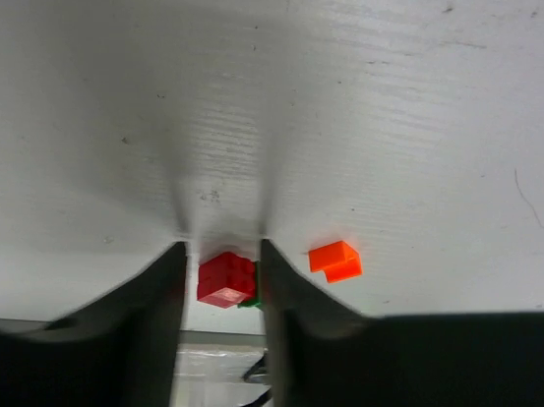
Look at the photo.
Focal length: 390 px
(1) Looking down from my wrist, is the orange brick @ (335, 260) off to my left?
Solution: Nope.
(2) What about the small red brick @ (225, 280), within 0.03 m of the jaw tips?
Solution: Yep.
